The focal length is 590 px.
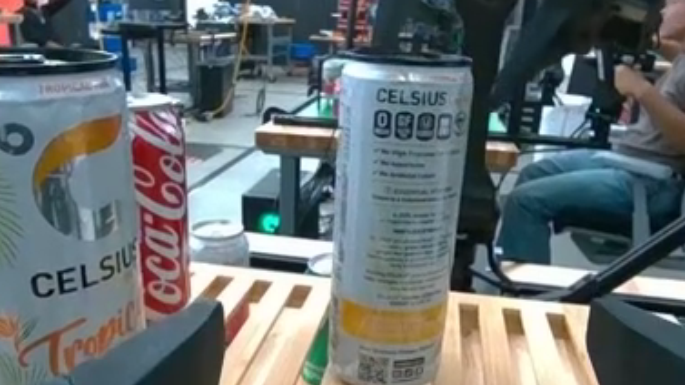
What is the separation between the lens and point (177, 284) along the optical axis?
33.3 centimetres

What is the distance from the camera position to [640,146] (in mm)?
1731

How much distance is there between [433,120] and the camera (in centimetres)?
23.1

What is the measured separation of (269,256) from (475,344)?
0.500 meters

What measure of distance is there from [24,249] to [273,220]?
6.863 feet

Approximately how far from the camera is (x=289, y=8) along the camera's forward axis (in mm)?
5348

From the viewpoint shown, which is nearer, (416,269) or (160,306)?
(416,269)

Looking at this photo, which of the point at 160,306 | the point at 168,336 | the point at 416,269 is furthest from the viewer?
the point at 160,306

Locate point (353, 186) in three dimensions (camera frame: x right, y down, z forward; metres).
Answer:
(0.005, -0.002, 0.247)

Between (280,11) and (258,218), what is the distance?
3517 millimetres

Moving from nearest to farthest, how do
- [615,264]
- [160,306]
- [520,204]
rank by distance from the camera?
[160,306] → [615,264] → [520,204]

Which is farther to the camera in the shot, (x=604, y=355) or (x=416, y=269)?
(x=416, y=269)

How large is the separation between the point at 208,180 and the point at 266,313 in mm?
3719

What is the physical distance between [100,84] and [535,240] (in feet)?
5.208

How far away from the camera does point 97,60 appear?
0.160 meters

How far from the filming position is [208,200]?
360.9 cm

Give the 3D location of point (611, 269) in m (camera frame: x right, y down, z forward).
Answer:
(0.321, 0.092, 0.689)

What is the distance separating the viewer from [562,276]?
2.615 ft

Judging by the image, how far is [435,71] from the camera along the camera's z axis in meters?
0.230

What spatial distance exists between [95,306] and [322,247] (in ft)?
2.244

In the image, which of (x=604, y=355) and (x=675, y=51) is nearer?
(x=604, y=355)

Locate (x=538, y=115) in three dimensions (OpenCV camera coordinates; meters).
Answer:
(0.837, -0.327, 2.508)

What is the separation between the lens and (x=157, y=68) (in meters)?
5.482
